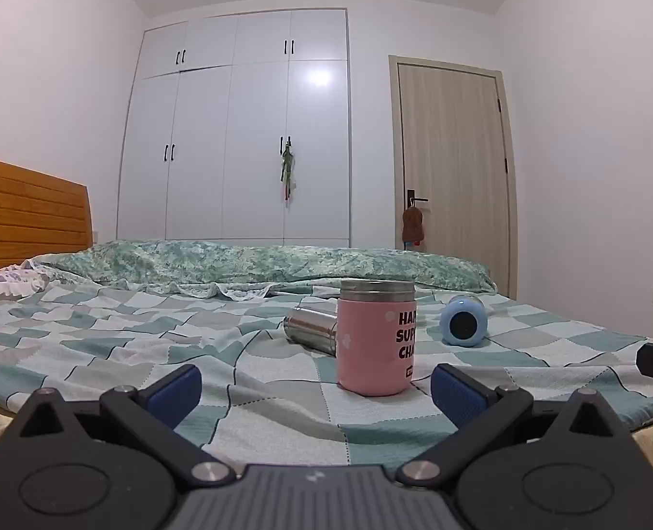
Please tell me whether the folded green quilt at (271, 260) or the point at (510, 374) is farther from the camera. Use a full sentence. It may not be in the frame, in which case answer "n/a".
Between the point at (510, 374) and the folded green quilt at (271, 260), the one that lies farther from the camera is the folded green quilt at (271, 260).

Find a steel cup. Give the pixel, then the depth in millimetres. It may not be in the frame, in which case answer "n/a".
(312, 328), 524mm

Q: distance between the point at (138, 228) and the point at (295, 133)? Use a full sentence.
Measured in 3D, the distance from the point at (138, 228) to the point at (295, 133) is 1303mm.

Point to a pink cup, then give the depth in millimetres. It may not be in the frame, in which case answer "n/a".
(375, 340), 330mm

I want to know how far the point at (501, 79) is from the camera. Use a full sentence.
The point at (501, 79) is at a depth of 2318mm.

